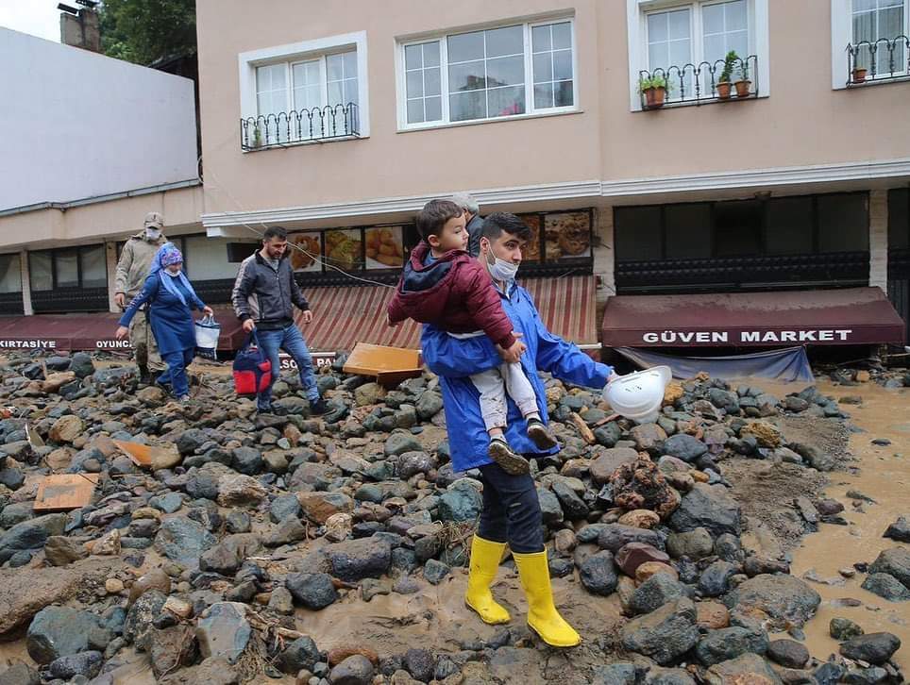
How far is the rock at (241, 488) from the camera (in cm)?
539.8
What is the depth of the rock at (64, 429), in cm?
699.2
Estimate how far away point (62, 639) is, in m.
3.803
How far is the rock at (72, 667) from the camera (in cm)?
363.7
